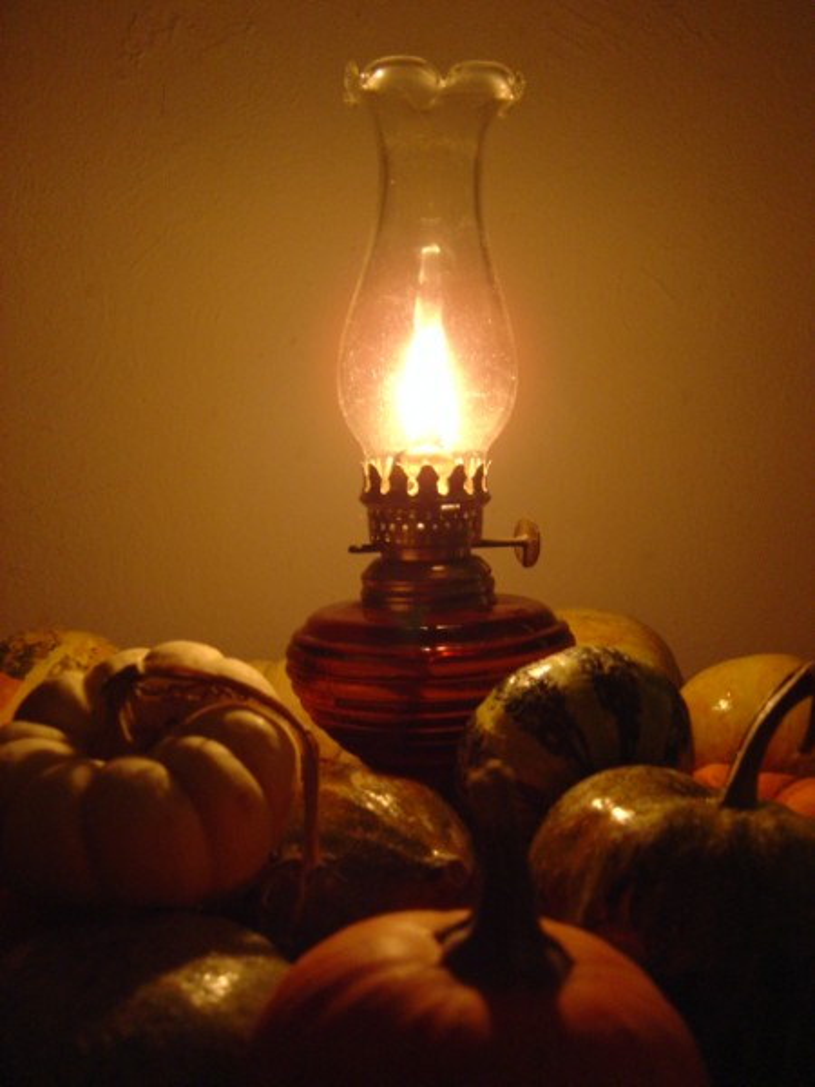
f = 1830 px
In this image, is the flame over 35 cm away from the camera? Answer yes or no. yes
What depth does the camera see the pumpkin seen at <575, 723> at in centimetres? Roughly 58.1 cm.
Tell me how far into the scene the pumpkin stem seen at <502, 899> sits, measured from the camera. Report lengths in centimetres. Looks like 43.9 cm.
Camera distance of the oil lamp in centimetres? Roughly 69.8 cm from the viewpoint.
So how far away from us is the spot at pixel <341, 245> in this picture in centimetres? About 80.3 cm from the camera.
Find the distance between the spot at pixel <40, 169> and the camera. Report lengths in centimetres. Close to 79.4 cm.
